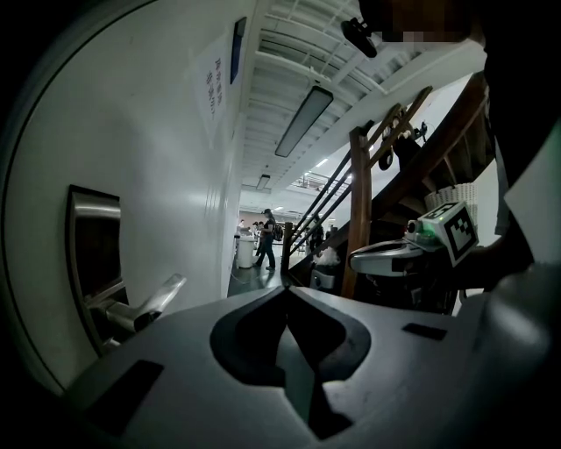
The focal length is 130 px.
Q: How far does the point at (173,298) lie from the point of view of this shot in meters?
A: 0.25
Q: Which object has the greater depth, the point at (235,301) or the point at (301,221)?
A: point at (301,221)
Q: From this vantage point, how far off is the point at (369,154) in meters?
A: 1.22
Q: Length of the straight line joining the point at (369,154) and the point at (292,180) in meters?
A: 2.29
